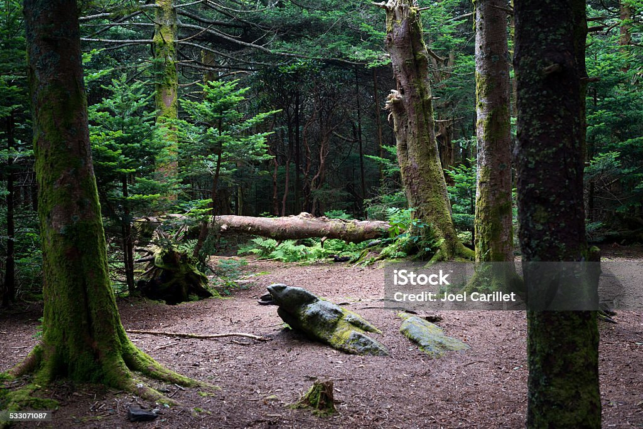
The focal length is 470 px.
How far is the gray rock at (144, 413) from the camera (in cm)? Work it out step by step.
Edge pixels: (127, 414), (158, 414)
Physical size ≈ 22.3 cm
Apparent size = 158 - 127 = 31 px
Distance from the camera = focal length · physical size / apparent size = 470 · 22.3 / 31 = 338.1 cm
